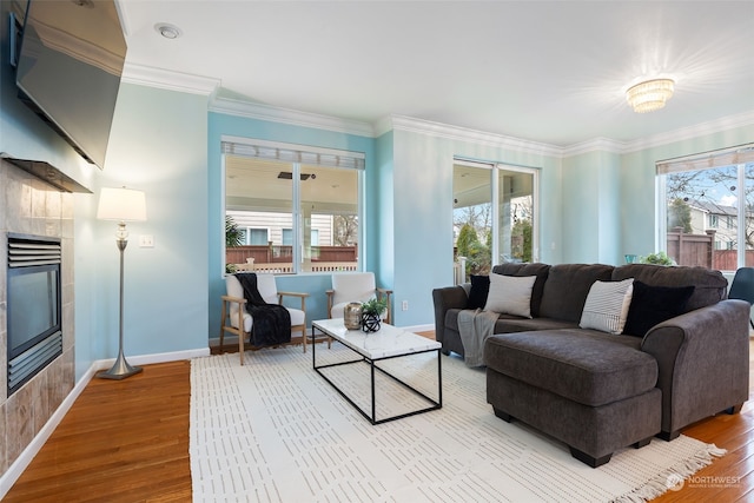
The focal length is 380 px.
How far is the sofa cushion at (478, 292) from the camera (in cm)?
354.3
